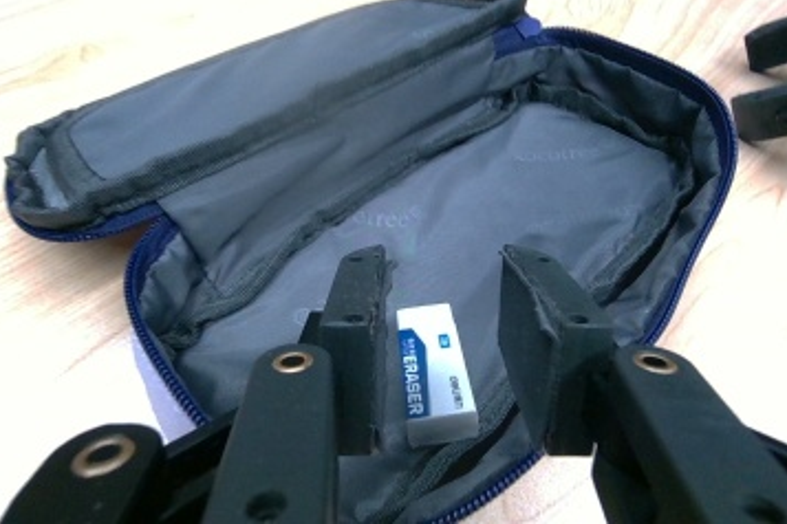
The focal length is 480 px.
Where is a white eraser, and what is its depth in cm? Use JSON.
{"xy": [437, 386], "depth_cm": 12.9}
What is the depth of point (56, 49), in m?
0.243
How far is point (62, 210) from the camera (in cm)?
13.5
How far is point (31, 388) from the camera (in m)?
0.149
